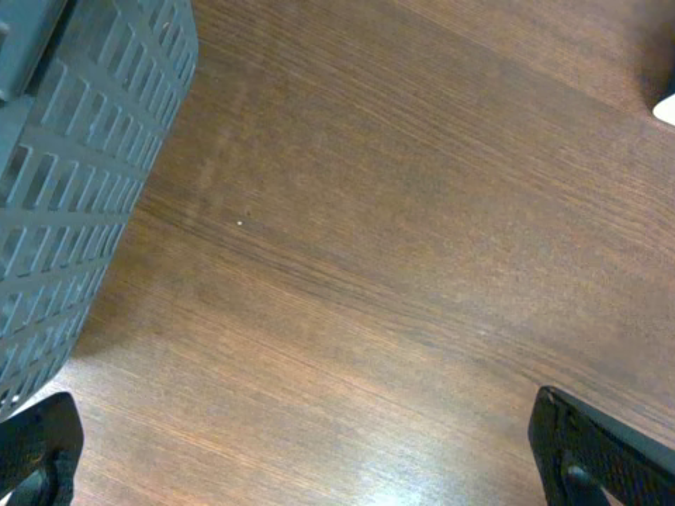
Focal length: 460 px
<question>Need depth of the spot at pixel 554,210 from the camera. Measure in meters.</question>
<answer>Approximately 0.440 meters.</answer>
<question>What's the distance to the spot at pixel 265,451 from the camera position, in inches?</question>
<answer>Approximately 16.6 inches.</answer>
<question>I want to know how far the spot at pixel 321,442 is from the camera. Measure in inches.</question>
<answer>Approximately 16.8 inches.</answer>
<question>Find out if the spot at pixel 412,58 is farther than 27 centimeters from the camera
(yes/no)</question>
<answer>Yes.</answer>
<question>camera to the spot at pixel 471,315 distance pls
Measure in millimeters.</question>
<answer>Approximately 435 millimeters.</answer>
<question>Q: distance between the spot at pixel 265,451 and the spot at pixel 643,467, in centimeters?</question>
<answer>Approximately 40.2 centimeters.</answer>
